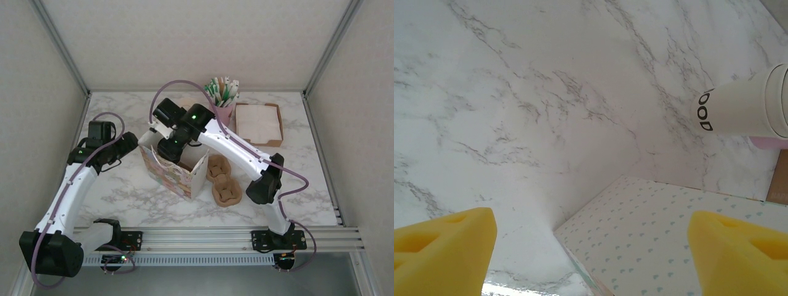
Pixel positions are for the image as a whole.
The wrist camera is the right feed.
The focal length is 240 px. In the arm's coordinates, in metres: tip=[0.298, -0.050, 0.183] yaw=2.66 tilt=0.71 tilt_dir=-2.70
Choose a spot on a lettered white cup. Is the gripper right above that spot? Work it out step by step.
Lettered white cup: at (739, 108)
Spot straight below the gripper: (516, 180)
Error right in the picture ≈ 0.239 m
Error up in the picture ≈ 0.084 m
Picture right, in the arm's axes = (cos(yaw), sin(yaw)) = (cos(2.66), sin(2.66)) = (-0.886, 0.463)
Picture up, in the arm's axes = (-sin(yaw), cos(yaw)) = (-0.463, -0.886)
Move = error right × picture right + error up × picture up = 0.239 × (-0.886, 0.463) + 0.084 × (-0.463, -0.886) = (-0.251, 0.036) m
Goal = tip + move = (0.298, -0.050) + (-0.251, 0.036) = (0.047, -0.014) m
Length of the move = √((-0.251)² + 0.036²) = 0.254 m
Lined up (within 0.02 m)? 0.254 ≥ 0.02, so no
